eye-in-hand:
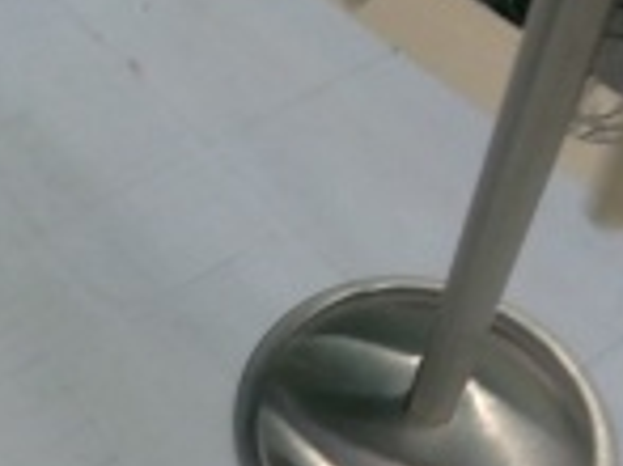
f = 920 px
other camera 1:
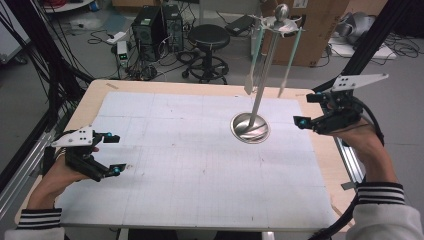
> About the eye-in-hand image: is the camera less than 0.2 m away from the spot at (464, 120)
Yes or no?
No
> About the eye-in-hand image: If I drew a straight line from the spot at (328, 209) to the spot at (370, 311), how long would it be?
I'd say 0.064 m.
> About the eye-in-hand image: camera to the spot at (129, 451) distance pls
The spot at (129, 451) sits about 0.356 m away.
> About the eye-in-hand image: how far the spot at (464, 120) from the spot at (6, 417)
Straight line: 0.278 m.
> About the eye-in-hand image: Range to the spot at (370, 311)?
About 0.408 m.
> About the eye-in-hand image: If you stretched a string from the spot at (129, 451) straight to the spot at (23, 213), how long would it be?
0.140 m or so.
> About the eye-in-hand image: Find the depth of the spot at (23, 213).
It's about 0.432 m away.
